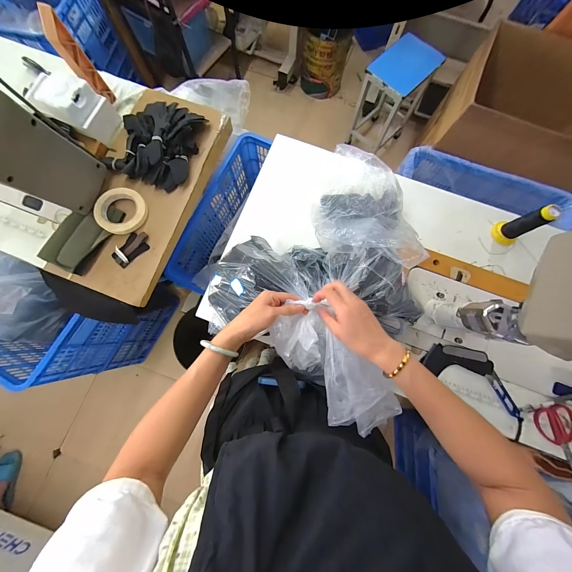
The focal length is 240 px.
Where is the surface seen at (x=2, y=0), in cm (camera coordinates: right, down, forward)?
(-130.1, -130.6, 110.1)

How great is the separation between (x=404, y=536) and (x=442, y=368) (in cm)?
45.6

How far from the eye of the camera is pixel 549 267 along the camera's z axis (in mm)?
258

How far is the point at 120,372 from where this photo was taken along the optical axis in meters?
1.205

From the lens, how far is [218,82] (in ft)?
2.643

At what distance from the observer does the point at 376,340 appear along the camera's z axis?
337 mm

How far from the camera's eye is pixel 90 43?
1061 millimetres

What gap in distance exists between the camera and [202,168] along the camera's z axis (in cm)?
61.4

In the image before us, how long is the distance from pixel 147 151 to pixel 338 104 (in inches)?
56.48

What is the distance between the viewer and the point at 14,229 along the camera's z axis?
572 millimetres

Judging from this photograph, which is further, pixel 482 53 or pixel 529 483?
pixel 482 53

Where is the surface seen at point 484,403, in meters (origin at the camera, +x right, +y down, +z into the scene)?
(0.440, 0.260, 0.533)

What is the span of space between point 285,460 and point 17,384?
0.866 meters

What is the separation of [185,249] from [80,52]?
1.633ft

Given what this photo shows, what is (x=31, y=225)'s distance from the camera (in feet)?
1.890

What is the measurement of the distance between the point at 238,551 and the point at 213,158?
733 millimetres

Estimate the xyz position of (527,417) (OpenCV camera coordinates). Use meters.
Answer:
(0.520, 0.284, 0.517)

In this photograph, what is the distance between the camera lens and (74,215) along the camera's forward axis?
574 mm

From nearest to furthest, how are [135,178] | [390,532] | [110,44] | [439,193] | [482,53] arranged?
[390,532] < [135,178] < [439,193] < [482,53] < [110,44]

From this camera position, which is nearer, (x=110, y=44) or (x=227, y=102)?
(x=227, y=102)

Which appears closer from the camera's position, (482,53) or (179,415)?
(179,415)

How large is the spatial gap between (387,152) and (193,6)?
1.257 m

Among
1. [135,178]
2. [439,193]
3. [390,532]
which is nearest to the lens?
[390,532]
